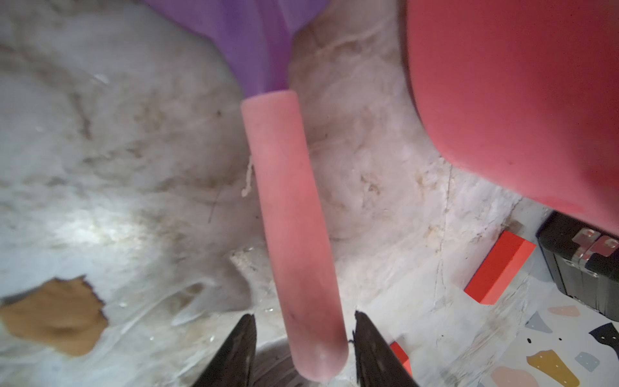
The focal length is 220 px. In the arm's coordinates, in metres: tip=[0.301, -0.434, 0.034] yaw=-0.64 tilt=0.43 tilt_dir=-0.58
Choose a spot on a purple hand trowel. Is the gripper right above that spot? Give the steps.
Purple hand trowel: pixel (252, 28)
Where the gripper would land: (290, 291)
Gap right in the image ≈ -0.010 m
Gap up in the image ≈ 0.100 m
Image right, in the arm's axes = (cos(yaw), sin(yaw)) = (cos(-0.64), sin(-0.64)) = (0.802, -0.597)
Image up, in the arm's axes = (-sin(yaw), cos(yaw)) = (0.597, 0.802)
Move = gap right · image right + gap up · image up = -0.010 · (0.802, -0.597) + 0.100 · (0.597, 0.802) = (0.052, 0.086) m
Goal = tip + move = (0.301, -0.434) + (0.052, 0.086) = (0.353, -0.348) m
Length of the move = √(0.052² + 0.086²) = 0.100 m
Lined up (within 0.02 m)? 0.100 ≥ 0.02, so no
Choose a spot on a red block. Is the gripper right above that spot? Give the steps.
Red block: pixel (512, 249)
Where the gripper would land: (290, 291)
Gap right in the image ≈ 0.182 m
Gap up in the image ≈ -0.020 m, ignoring height (the point only appears above the landing spot because of the viewpoint)
Image right, in the arm's axes = (cos(yaw), sin(yaw)) = (cos(-0.64), sin(-0.64)) = (0.802, -0.597)
Image up, in the arm's axes = (-sin(yaw), cos(yaw)) = (0.597, 0.802)
Move = gap right · image right + gap up · image up = 0.182 · (0.802, -0.597) + (-0.020) · (0.597, 0.802) = (0.134, -0.125) m
Goal = tip + move = (0.301, -0.434) + (0.134, -0.125) = (0.435, -0.559) m
Length of the move = √(0.134² + (-0.125)²) = 0.183 m
Lined up (within 0.02 m)? 0.183 ≥ 0.02, so no
